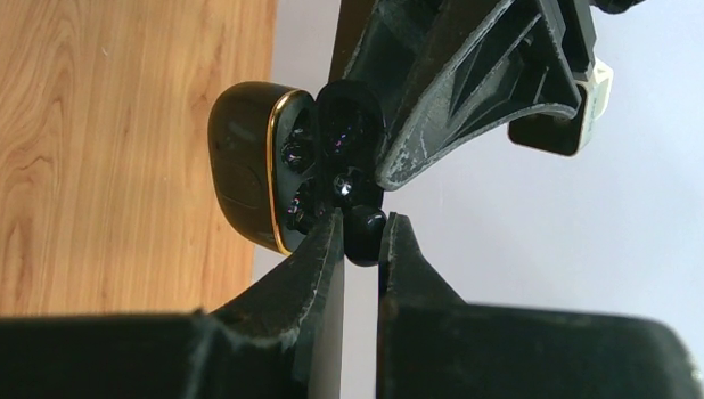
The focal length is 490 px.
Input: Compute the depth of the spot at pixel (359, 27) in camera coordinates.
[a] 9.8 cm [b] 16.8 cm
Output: b
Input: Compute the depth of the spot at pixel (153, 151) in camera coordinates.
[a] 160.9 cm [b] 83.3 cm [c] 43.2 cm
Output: c
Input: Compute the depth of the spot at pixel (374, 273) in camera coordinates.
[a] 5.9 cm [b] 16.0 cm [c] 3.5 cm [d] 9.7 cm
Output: d
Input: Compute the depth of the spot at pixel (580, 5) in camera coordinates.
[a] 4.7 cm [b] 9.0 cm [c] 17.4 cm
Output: c
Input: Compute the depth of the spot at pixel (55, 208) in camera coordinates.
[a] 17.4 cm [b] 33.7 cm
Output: b
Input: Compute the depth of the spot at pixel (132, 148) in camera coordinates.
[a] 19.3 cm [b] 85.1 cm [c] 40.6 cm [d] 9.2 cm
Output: c
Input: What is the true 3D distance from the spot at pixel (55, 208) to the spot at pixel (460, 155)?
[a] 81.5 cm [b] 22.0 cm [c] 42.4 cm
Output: c
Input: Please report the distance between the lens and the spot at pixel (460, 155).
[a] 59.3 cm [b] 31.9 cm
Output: a
